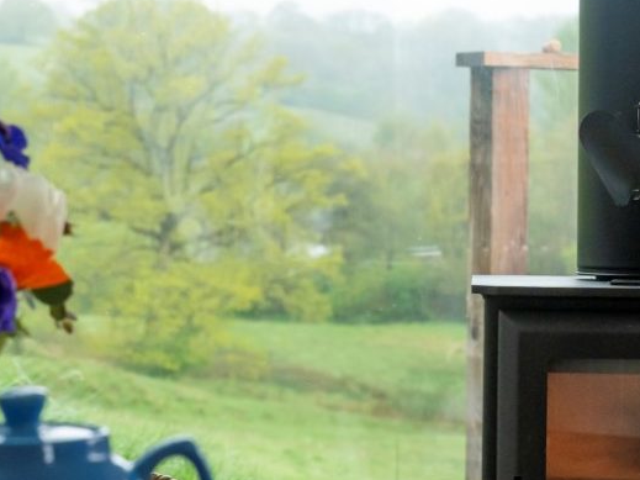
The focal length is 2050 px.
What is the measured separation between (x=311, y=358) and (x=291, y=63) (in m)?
0.88

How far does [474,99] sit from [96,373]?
154cm

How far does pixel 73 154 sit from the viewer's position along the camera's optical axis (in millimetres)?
5711

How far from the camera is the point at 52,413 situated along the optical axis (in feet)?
16.7

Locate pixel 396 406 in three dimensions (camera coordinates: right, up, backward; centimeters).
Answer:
(23, -51, -621)

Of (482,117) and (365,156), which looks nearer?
(482,117)

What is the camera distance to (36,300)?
1.17 metres

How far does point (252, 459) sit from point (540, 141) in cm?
127

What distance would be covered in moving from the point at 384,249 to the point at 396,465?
0.66m

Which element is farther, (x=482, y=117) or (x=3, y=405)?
(x=482, y=117)

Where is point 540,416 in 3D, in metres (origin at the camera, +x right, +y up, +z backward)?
(0.32, -0.25, -2.95)

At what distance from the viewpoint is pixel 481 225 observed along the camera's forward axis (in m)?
4.74

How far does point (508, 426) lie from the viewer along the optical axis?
296 centimetres

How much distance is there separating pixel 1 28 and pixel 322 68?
3.77ft

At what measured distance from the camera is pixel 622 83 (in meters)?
3.20

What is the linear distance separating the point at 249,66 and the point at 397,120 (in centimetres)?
51

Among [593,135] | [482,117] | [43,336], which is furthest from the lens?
[43,336]

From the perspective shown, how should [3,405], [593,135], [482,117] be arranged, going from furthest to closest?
1. [482,117]
2. [593,135]
3. [3,405]

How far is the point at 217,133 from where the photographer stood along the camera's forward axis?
234 inches

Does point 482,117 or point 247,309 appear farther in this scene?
point 247,309

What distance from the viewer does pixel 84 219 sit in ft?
18.8

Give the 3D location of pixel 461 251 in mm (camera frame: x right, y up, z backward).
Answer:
(429, -34, -6225)

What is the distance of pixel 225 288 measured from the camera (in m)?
5.95
